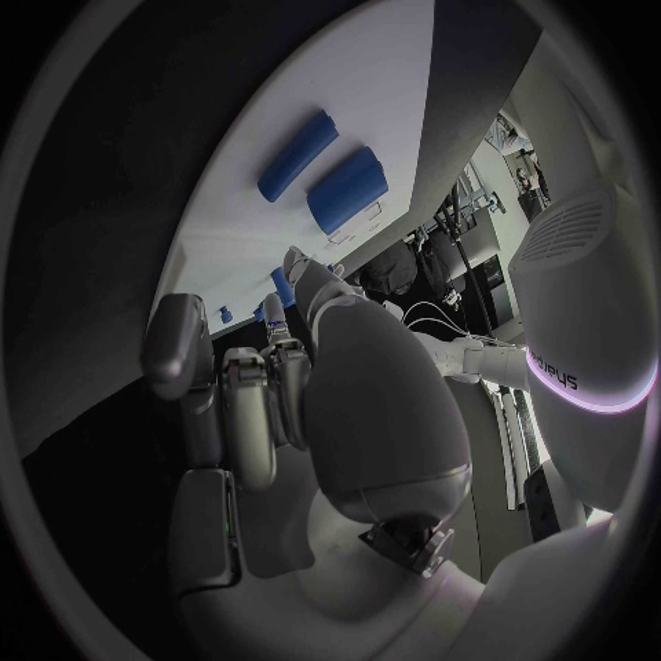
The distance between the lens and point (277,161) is 8.6 cm.
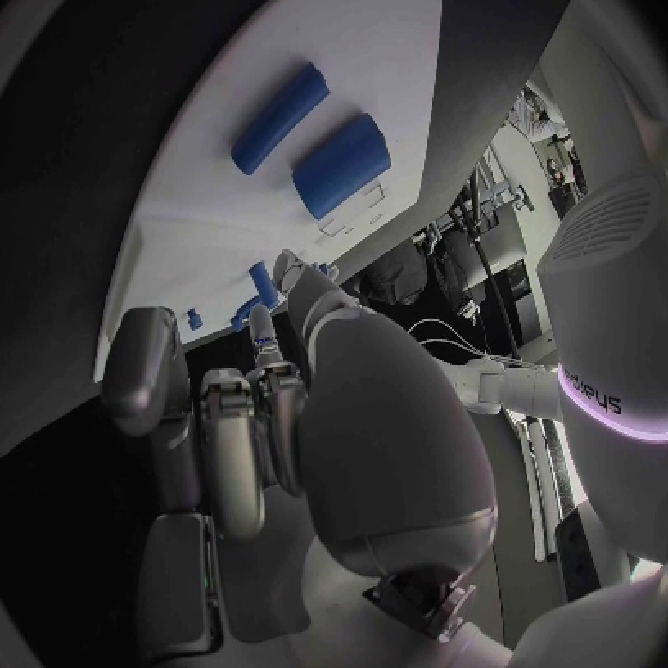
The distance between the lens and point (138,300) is 11.0 cm.
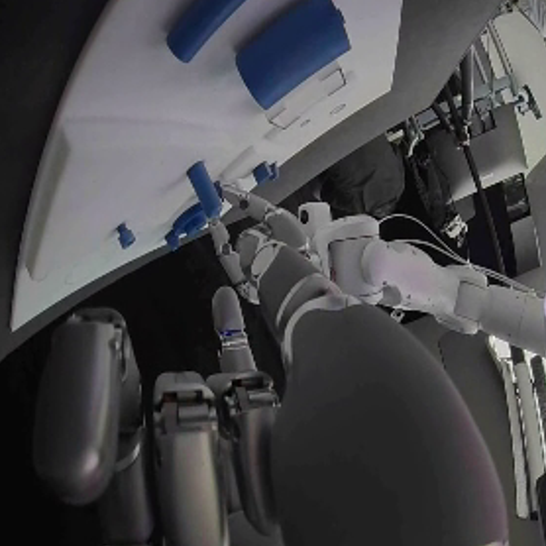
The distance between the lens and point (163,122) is 15.9 cm.
